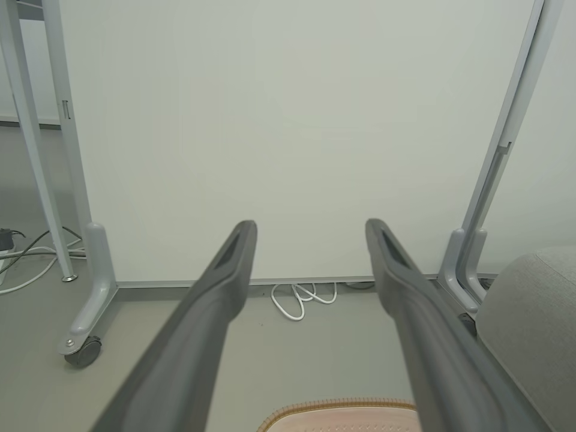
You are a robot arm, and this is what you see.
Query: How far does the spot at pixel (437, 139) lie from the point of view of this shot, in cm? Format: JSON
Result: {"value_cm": 68.7}
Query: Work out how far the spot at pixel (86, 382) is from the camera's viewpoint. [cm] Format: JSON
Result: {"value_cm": 61.9}
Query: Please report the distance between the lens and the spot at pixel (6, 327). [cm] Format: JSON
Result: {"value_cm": 73.3}
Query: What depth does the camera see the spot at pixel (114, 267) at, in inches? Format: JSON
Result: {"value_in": 30.1}
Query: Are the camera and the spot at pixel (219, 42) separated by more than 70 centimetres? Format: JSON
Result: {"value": false}
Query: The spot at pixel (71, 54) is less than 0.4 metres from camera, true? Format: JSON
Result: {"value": false}
